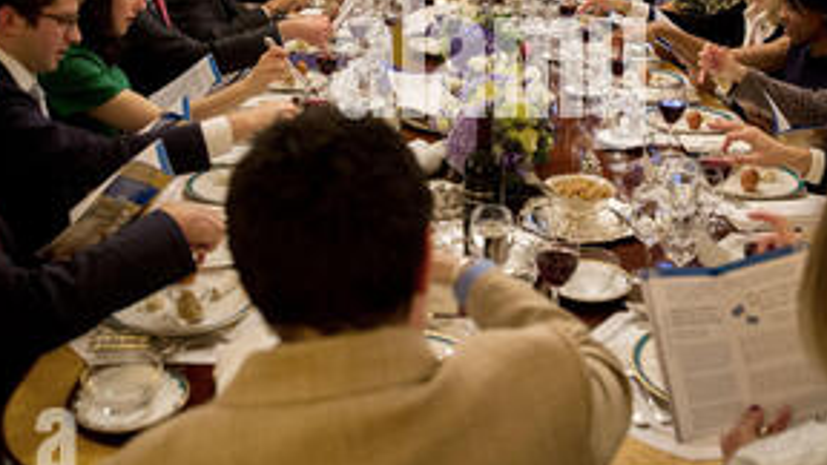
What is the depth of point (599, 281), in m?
1.59
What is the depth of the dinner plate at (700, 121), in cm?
261.7
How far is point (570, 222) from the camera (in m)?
1.83
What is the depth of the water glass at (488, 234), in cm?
160.2
